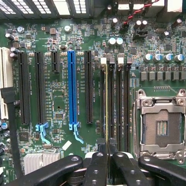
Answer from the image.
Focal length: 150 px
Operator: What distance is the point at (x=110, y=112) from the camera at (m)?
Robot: Maybe 0.198 meters.
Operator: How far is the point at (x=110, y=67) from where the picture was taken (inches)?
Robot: Roughly 7.4 inches from the viewpoint.
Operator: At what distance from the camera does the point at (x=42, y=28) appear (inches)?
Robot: The depth is 7.7 inches.
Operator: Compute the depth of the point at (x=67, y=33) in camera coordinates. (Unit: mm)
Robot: 196 millimeters, roughly.
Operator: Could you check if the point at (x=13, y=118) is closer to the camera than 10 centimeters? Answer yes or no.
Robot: no
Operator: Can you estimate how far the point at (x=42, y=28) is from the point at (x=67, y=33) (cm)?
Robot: Close to 3.3 centimeters.
